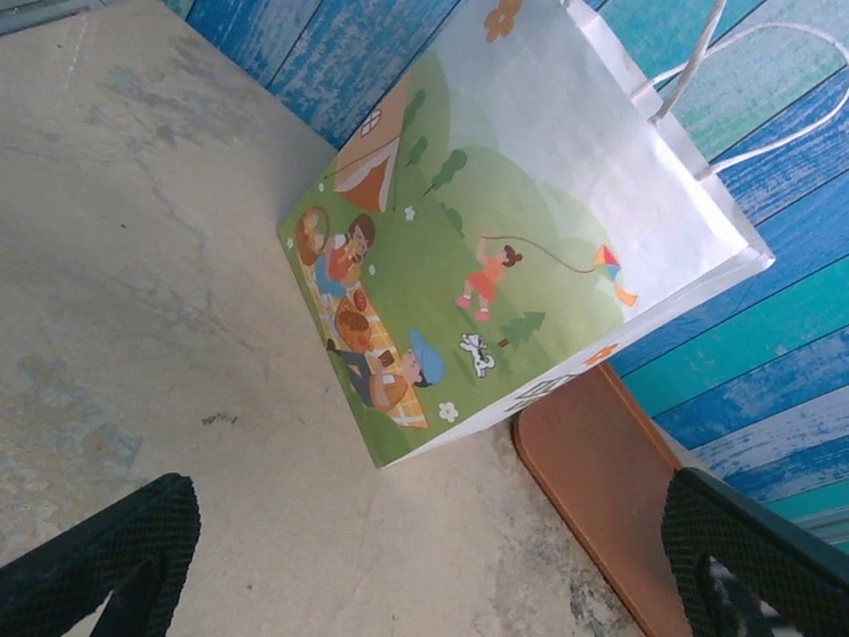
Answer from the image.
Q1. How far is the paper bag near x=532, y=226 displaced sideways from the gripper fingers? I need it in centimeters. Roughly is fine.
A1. 5 cm right to line up with the paper bag near x=532, y=226.

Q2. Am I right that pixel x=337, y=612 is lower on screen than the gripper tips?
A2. Yes.

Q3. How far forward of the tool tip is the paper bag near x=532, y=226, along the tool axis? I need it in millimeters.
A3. Approx. 185 mm.

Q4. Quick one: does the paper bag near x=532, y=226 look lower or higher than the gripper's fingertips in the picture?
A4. The paper bag near x=532, y=226 is higher in the picture.

